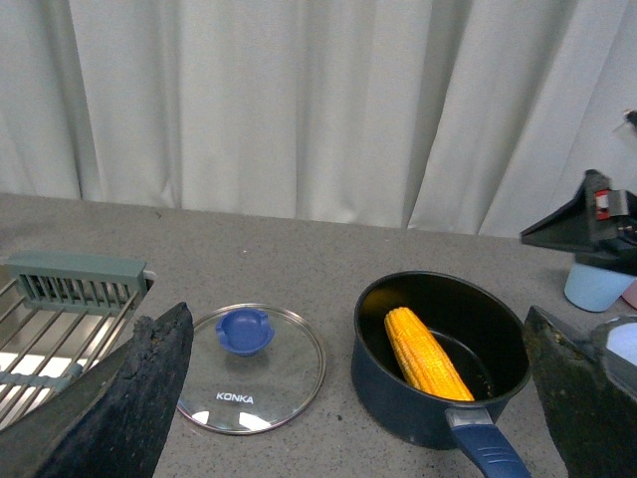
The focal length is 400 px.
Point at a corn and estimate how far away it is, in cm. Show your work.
Position in the image: (428, 368)
Opposite edges: (403, 373), (442, 349)
Apparent size = √((442 - 403)² + (373 - 349)²) = 46 px
Actual size ≈ 4.6 cm
Depth = focal length · actual size / apparent size = 400 · 4.6 / 46 = 40.0 cm
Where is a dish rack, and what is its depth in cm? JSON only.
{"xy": [67, 304], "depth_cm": 60.0}
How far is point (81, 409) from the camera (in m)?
0.06
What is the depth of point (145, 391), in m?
0.08
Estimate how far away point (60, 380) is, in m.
0.44
